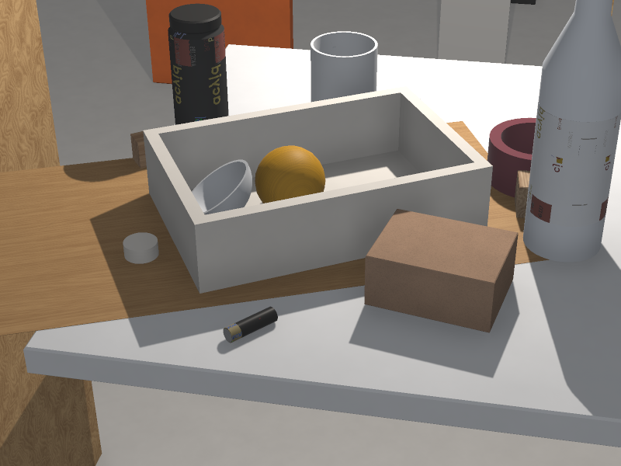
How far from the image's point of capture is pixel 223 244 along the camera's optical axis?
39.49 inches

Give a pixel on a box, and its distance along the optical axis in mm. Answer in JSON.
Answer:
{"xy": [441, 269], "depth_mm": 957}

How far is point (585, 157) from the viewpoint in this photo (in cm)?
100.1

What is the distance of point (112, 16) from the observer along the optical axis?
12.814 ft

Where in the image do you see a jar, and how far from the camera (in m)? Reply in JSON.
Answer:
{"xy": [198, 63], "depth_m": 1.217}

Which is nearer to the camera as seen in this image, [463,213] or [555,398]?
[555,398]

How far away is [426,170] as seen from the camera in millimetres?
1189

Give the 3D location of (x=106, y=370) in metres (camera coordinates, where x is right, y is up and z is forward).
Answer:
(-0.176, -0.118, 0.950)

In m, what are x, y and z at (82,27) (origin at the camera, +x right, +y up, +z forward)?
(-0.791, 0.713, 3.820)

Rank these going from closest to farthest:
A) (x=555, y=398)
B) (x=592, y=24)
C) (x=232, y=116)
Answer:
1. (x=555, y=398)
2. (x=592, y=24)
3. (x=232, y=116)

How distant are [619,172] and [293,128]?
363 mm

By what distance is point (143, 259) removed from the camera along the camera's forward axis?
106.2 cm

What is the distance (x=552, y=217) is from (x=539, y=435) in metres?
0.24

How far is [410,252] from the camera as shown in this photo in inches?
38.58

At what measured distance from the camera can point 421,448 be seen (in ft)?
6.67

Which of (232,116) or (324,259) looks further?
(232,116)

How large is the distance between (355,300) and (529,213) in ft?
0.65

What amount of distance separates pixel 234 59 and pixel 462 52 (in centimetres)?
200.6

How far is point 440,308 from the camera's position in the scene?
0.97 meters
